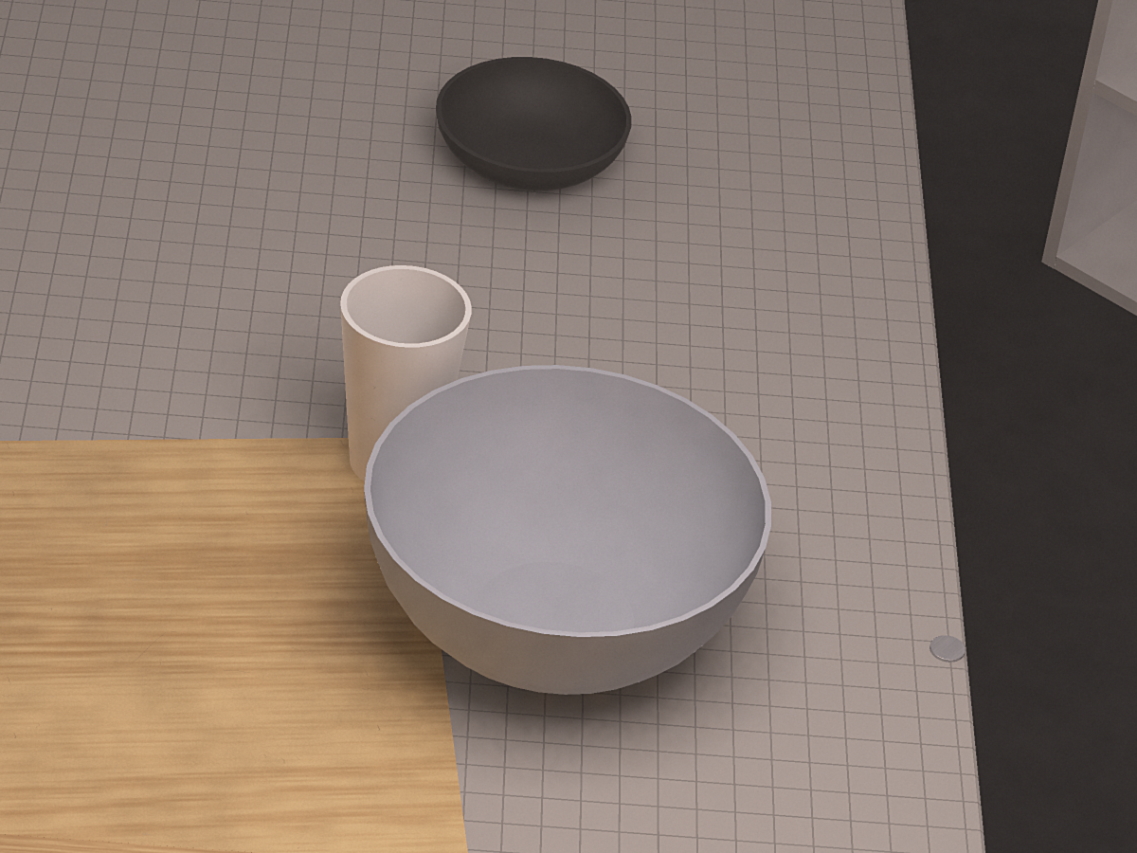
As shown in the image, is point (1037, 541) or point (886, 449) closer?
point (886, 449)

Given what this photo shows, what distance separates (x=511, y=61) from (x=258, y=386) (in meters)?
0.305

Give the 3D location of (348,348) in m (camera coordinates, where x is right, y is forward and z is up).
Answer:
(-0.112, 1.888, 0.040)

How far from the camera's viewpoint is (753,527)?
6.045 feet

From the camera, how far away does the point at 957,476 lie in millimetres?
3146

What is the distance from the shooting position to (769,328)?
207.1 centimetres

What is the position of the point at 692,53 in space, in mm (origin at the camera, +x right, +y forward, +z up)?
(75, 2270, 227)

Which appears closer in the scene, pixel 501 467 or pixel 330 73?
pixel 501 467

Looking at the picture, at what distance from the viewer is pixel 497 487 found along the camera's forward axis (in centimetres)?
190.6

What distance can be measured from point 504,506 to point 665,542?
0.085 metres

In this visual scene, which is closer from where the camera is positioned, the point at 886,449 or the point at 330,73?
the point at 886,449

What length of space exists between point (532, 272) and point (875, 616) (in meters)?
0.319

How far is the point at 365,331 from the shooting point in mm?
1923

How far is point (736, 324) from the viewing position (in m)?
2.071

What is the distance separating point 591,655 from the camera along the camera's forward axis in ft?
5.753

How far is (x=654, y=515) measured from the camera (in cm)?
190.1

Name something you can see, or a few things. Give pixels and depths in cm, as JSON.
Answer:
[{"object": "bowl", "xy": [532, 122], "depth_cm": 219.2}, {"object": "cup", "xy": [397, 347], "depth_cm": 186.4}]

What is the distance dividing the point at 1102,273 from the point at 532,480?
1.541 metres
